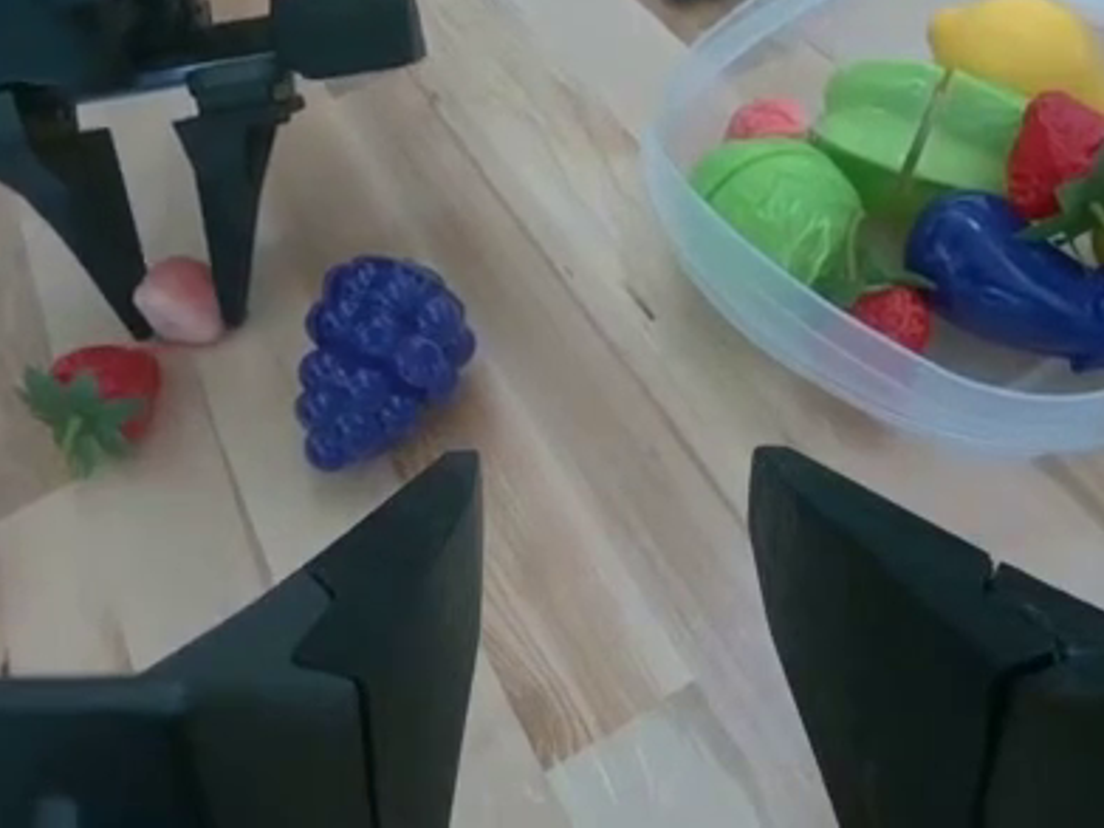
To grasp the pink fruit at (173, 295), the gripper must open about 1 inch.
